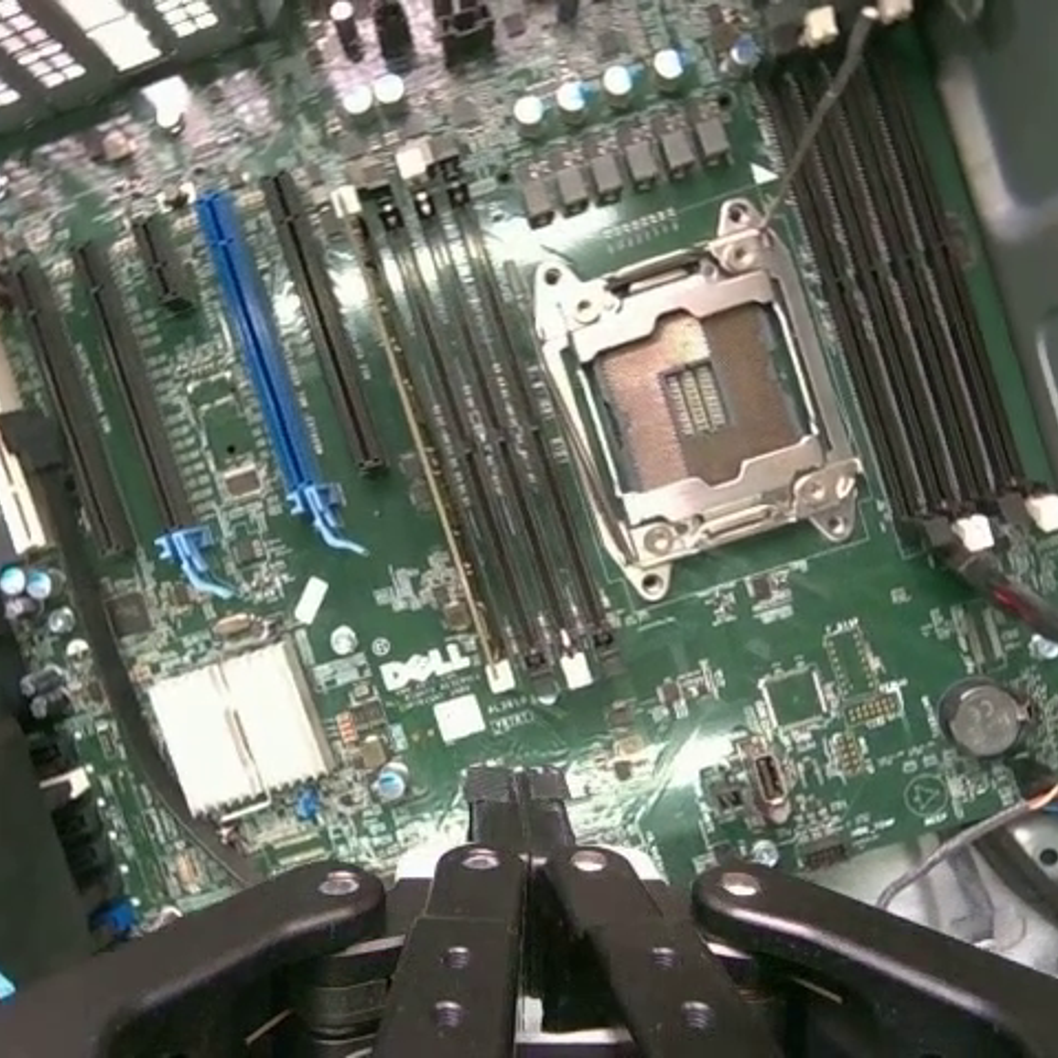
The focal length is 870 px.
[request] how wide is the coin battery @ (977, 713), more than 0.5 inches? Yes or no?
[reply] yes
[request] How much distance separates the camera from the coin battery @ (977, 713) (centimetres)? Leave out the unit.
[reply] 24.9
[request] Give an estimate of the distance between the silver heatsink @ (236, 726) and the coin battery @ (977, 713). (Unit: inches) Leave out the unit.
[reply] 8.5
